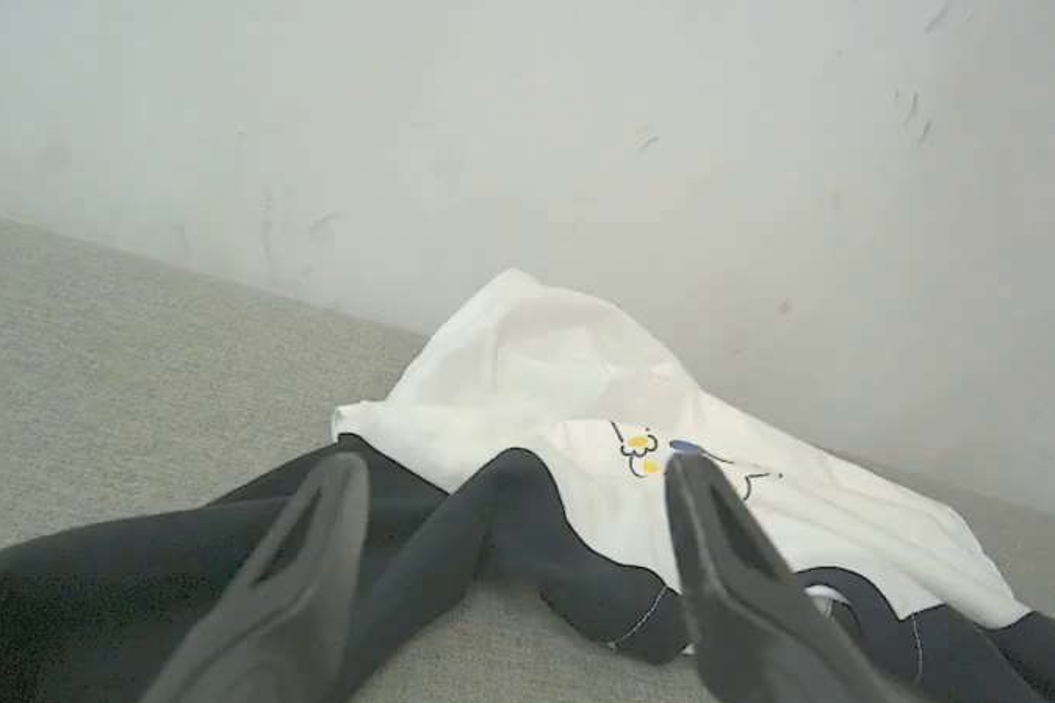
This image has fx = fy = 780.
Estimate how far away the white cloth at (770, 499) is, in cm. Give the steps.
Actual span ≈ 29.8 cm
Endpoints: (422, 352), (1023, 606)
Span in the image = √((1023 − 422)² + (606 − 352)²) = 652 px
Depth = focal length × actual span / span in the image = 780 × 29.8 / 652 = 35.7 cm
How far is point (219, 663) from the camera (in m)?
0.07
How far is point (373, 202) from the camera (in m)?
0.54
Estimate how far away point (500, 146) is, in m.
0.53
